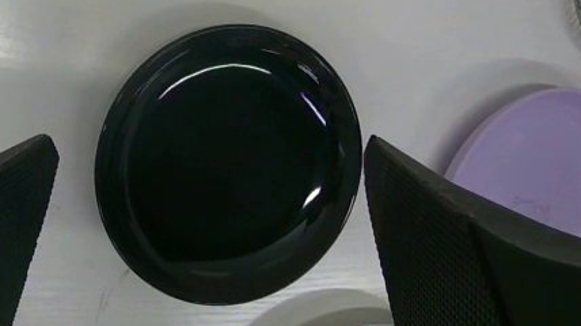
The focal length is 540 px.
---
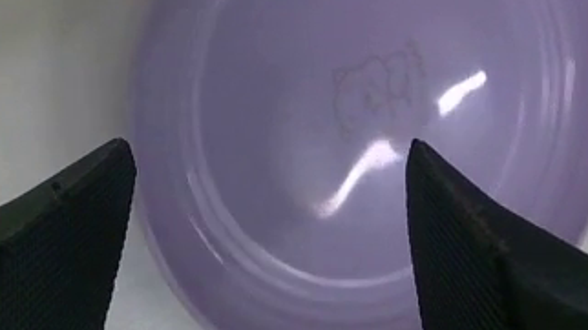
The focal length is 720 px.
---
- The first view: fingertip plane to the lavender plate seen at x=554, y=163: 5 inches
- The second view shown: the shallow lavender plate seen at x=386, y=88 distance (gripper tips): 5 inches
